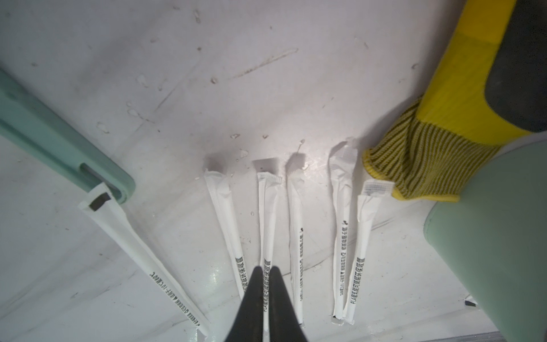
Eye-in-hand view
Report the depth value at the point at (145,58). (in inches) Reply in plain English. -> The image puts the point at (145,58) at a depth of 3.1 inches.
distance the point at (232,290) and the point at (145,58)
(in inches) Reply in plain English. -> The point at (232,290) and the point at (145,58) sit about 7.6 inches from each other.
Please compare the point at (433,152) and the point at (232,290) and say which is nearer to the camera. Reply in plain English. -> In this photo, of the point at (433,152) and the point at (232,290), the one closer to the camera is the point at (433,152).
Determine whether the point at (369,28) is positioned at a distance of less than 1.3 inches from the camera. -> no
Guess how far the point at (340,145) is from the lens. (in inches) Reply in plain English. -> The point at (340,145) lies at roughly 4.2 inches from the camera.
Kindly provide the distance between the point at (206,110) and the point at (340,145). (in inches) Reply in plain English. -> The Euclidean distance from the point at (206,110) to the point at (340,145) measures 2.9 inches.
Compute the depth of the point at (457,101) in camera coordinates. (in inches) Reply in plain English. -> The camera is separated from the point at (457,101) by 3.2 inches.
